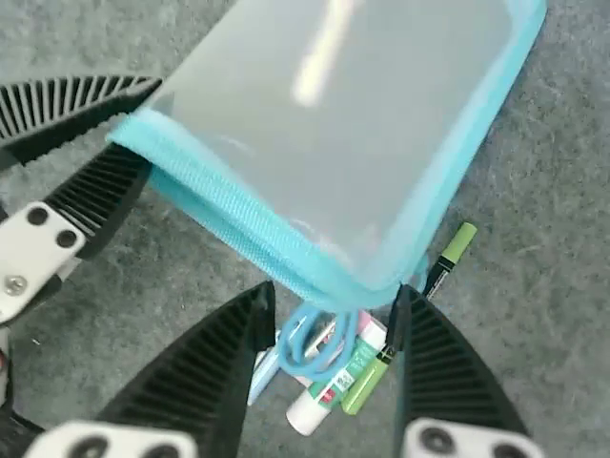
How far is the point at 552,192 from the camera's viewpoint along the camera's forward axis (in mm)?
268

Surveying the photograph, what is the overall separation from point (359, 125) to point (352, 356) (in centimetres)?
13.5

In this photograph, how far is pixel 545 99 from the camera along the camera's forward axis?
0.26 meters

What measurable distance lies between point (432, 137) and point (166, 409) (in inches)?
7.91

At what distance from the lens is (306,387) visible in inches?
10.84

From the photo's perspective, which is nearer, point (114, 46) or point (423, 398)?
point (423, 398)

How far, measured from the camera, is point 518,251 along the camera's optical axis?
27.2cm

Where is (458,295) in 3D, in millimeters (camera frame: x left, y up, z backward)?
(-92, -42, -274)

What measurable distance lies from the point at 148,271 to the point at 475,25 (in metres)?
0.24

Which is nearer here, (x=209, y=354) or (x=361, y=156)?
(x=209, y=354)

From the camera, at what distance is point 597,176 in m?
0.27

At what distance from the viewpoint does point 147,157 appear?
16.8 cm

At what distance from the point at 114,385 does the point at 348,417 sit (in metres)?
0.15

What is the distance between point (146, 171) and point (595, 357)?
0.974 feet

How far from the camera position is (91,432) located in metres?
0.07

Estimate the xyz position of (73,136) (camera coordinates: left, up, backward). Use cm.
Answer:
(9.8, 3.8, -17.6)

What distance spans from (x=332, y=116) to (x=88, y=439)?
7.43 inches

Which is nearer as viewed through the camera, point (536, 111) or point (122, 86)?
point (122, 86)

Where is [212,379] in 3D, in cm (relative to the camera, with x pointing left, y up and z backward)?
(2.2, -3.2, -9.2)

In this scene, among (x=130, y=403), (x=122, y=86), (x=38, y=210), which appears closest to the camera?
(x=130, y=403)

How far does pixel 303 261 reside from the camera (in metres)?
0.17

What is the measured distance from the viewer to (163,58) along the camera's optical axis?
244 mm

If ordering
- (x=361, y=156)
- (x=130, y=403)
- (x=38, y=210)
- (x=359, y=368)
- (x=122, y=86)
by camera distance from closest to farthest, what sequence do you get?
(x=130, y=403), (x=38, y=210), (x=122, y=86), (x=361, y=156), (x=359, y=368)
